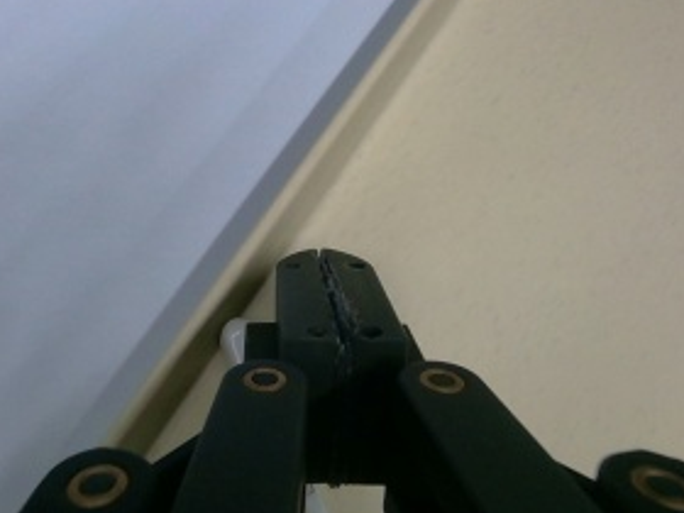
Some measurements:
### the depth at pixel (40, 194)?
[a] 11.5 centimeters
[b] 26.9 centimeters
[c] 17.6 centimeters
[d] 7.5 centimeters
a

### what depth is pixel (25, 387) at
[a] 18.2 centimeters
[b] 10.3 centimeters
b

### dist pixel (492, 309) to pixel (184, 411)?
[a] 4.4 centimeters
[b] 7.3 centimeters
[c] 12.2 centimeters
[d] 2.6 centimeters
b

### Is pixel (184, 411) nearer than 6.1 centimeters to the camera or not?
[a] Yes
[b] No
b

### Say the depth of pixel (572, 277).
[a] 4.3 centimeters
[b] 7.6 centimeters
[c] 13.5 centimeters
[d] 23.8 centimeters
c

